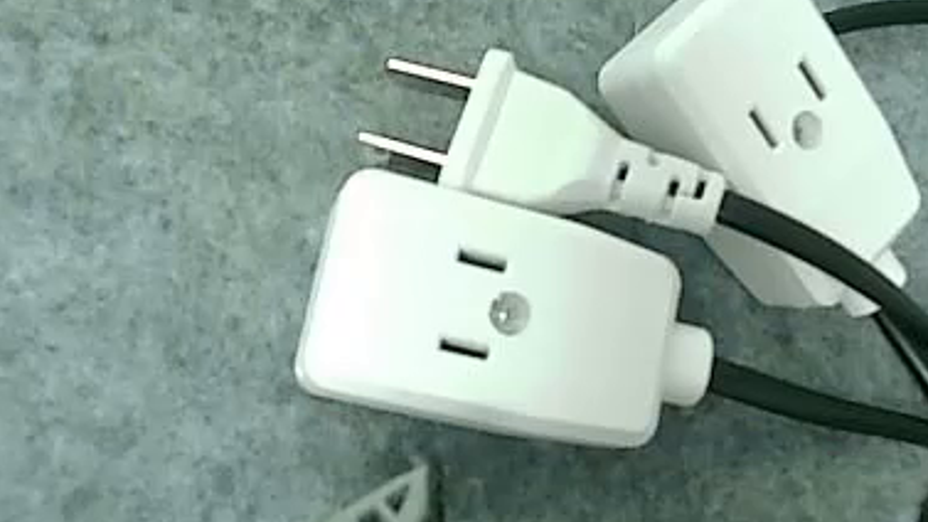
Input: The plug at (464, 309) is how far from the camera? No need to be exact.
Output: Close to 0.15 meters.
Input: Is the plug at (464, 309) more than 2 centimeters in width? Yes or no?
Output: yes
